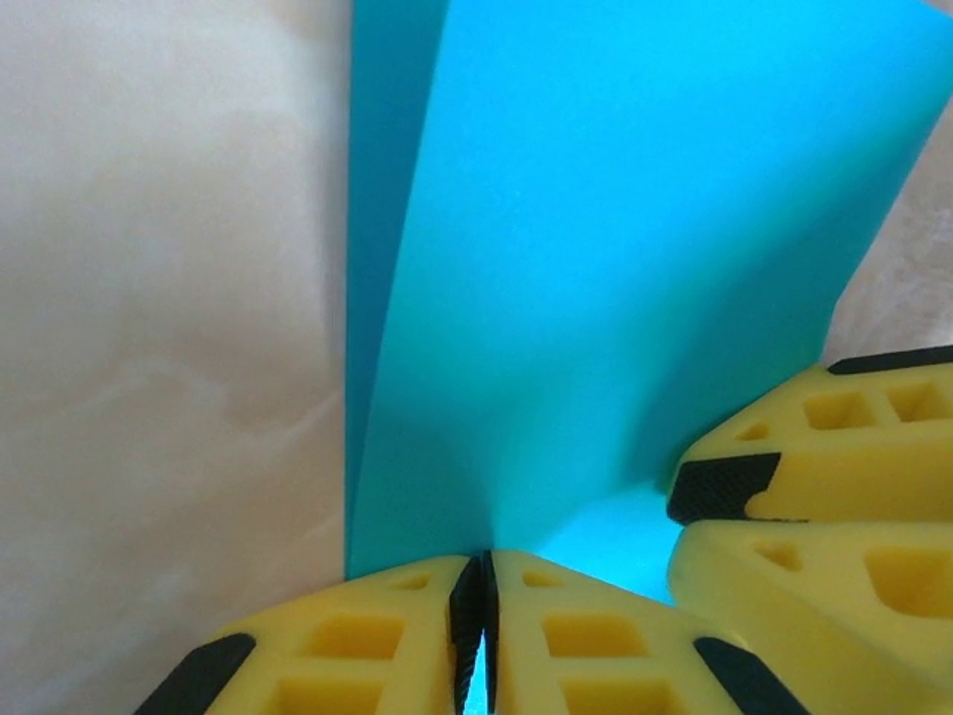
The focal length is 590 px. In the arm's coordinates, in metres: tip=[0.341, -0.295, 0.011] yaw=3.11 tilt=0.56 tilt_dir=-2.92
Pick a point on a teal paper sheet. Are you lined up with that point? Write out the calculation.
Teal paper sheet: pixel (657, 185)
Going straight down, the gripper lands at: (471, 576)
Gap right in the picture ≈ 0.027 m
Gap up in the picture ≈ 0.060 m
Picture right, in the arm's axes = (cos(yaw), sin(yaw)) = (cos(3.11), sin(3.11)) = (-1.000, 0.032)
Picture up, in the arm's axes = (-sin(yaw), cos(yaw)) = (-0.032, -1.000)
Move = gap right * picture right + gap up * picture up = 0.027 * (-1.000, 0.032) + 0.060 * (-0.032, -1.000) = (-0.029, -0.059) m
Goal = tip + move = (0.341, -0.295) + (-0.029, -0.059) = (0.312, -0.354) m
Distance to move = sqrt((-0.029)^2 + (-0.059)^2) = 0.066 m
Lined up (within 0.02 m)? 0.066 >= 0.02, so no
